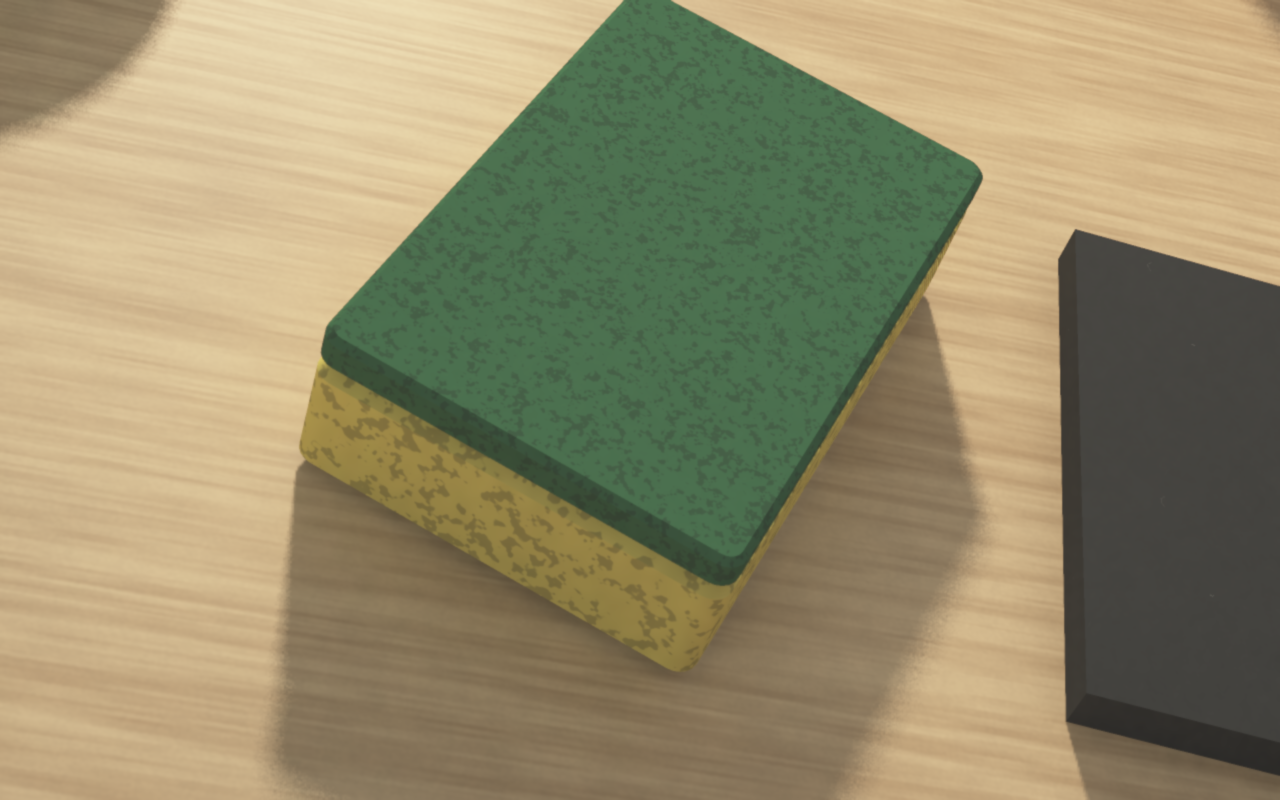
The distance from the camera to the sponge at (638, 324) is 31 centimeters.
Of the two, the spot at (354, 260) and the spot at (55, 533), the farther is the spot at (354, 260).
The spot at (735, 295) is at a depth of 32 centimeters.
